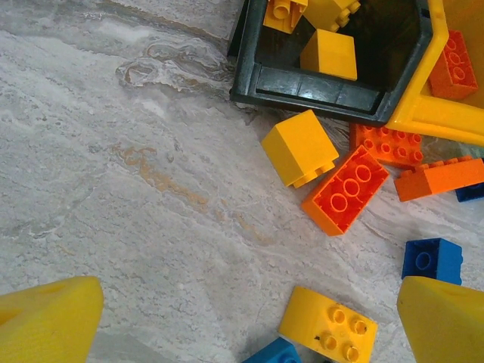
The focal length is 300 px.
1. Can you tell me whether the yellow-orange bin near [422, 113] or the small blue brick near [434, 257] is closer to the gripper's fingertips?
the small blue brick
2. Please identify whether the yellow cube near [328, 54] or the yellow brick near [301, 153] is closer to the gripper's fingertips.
the yellow brick
